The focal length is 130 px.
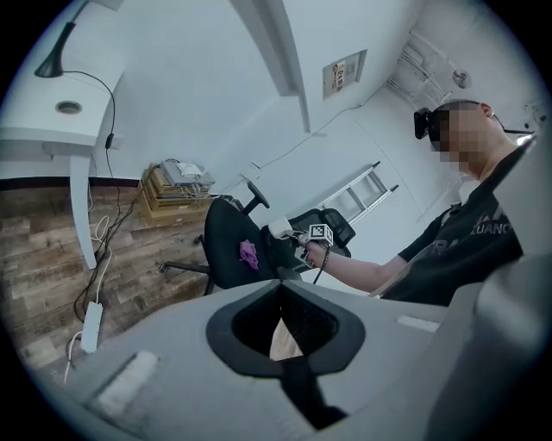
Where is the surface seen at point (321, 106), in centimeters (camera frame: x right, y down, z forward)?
(45.1, -112.9, 105.3)

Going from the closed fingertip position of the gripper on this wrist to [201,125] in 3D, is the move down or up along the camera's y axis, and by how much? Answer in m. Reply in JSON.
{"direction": "up", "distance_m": 0.702}

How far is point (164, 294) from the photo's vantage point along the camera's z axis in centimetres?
55.5

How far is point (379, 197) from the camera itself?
1268mm

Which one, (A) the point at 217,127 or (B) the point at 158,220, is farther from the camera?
(A) the point at 217,127

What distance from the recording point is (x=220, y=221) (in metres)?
0.614

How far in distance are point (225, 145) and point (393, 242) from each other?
2.215 m

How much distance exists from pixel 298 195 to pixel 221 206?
3.577ft

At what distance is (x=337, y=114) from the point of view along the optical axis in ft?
4.403

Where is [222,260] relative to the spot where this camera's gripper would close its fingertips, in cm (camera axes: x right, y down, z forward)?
(-22.2, 12.0, 37.4)

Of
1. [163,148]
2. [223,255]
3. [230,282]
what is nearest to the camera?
[230,282]

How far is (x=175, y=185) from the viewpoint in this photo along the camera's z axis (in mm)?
705

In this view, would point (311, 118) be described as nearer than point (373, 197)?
Yes

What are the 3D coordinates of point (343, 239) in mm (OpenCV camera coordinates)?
(527, 180, 958)

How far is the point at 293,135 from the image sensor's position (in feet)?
4.626

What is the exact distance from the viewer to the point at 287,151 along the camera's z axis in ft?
5.106

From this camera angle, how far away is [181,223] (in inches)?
38.27

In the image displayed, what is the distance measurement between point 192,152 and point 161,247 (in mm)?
756

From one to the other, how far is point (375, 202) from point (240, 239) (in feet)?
4.695

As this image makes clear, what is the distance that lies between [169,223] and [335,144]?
1.932 m

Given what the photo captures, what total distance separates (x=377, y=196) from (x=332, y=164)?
687 millimetres

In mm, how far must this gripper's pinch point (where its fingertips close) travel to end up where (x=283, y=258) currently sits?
865

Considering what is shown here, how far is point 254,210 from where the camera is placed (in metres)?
1.758

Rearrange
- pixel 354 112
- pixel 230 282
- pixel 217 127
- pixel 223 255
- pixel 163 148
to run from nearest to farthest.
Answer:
1. pixel 230 282
2. pixel 223 255
3. pixel 163 148
4. pixel 217 127
5. pixel 354 112

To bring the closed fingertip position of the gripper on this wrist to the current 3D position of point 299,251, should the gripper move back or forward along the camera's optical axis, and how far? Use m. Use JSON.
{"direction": "forward", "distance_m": 0.378}

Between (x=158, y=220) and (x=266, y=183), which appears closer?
(x=158, y=220)

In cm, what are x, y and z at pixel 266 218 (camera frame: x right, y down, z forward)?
(-13.1, 1.5, 172.6)
